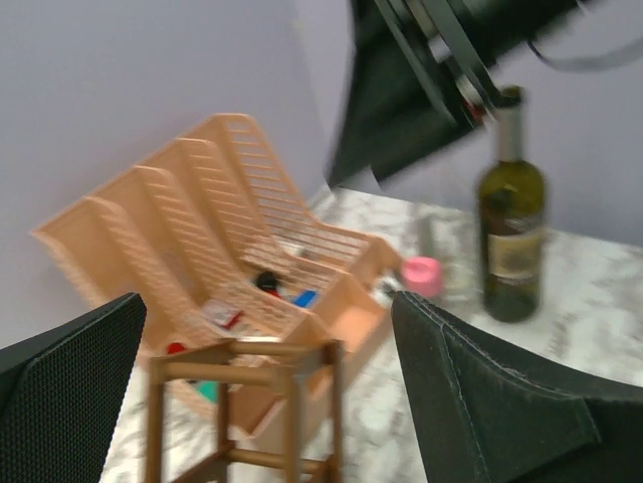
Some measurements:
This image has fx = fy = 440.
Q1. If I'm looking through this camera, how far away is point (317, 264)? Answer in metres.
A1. 0.624 metres

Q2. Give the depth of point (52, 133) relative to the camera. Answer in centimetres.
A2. 53.8 centimetres

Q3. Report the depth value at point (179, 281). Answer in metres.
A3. 0.687 metres

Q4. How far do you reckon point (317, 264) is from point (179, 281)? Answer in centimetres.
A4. 23.5 centimetres

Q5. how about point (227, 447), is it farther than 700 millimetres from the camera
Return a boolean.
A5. false

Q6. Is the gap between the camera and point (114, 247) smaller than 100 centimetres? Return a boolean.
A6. true

